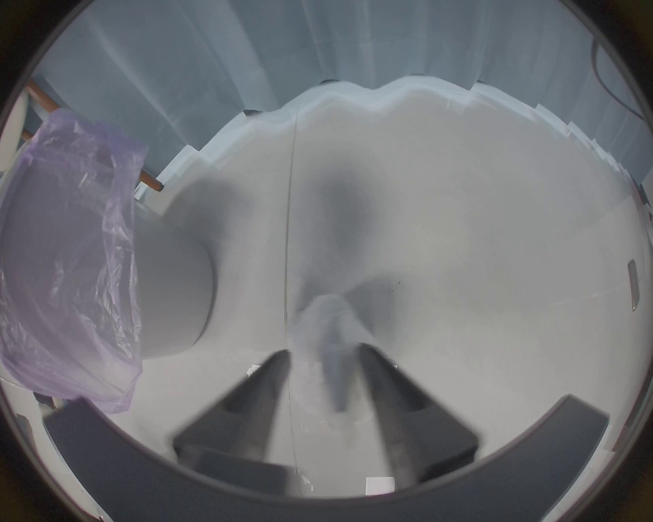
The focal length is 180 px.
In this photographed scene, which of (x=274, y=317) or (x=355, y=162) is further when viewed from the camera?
(x=355, y=162)

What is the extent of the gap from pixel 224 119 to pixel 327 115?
231 mm

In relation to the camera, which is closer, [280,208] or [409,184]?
[409,184]

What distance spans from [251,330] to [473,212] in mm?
283

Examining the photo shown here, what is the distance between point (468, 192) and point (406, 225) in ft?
0.311

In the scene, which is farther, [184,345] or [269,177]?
[269,177]

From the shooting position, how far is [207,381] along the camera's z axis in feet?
0.573

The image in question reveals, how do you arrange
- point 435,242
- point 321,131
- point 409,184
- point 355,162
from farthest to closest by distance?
point 321,131 > point 355,162 > point 409,184 > point 435,242

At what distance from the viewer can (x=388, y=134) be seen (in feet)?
0.713

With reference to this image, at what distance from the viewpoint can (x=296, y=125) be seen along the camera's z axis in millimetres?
276

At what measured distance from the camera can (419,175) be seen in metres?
0.186

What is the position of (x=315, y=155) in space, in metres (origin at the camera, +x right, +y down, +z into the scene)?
(-0.016, -0.157, 0.236)

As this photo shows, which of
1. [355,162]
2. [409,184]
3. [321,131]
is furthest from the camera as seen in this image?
[321,131]

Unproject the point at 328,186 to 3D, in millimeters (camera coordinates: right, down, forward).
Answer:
(3, -94, 212)

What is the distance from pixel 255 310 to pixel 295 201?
0.142 metres

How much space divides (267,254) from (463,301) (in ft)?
0.706

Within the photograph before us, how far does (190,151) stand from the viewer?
1.189 feet

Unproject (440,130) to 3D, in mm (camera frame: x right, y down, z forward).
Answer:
(176, -200, 200)

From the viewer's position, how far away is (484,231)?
0.490 ft

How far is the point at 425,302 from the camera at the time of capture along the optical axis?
14.8cm

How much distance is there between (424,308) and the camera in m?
0.147

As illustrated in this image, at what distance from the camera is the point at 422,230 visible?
168mm

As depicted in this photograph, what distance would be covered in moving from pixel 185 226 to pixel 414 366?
39.5 cm
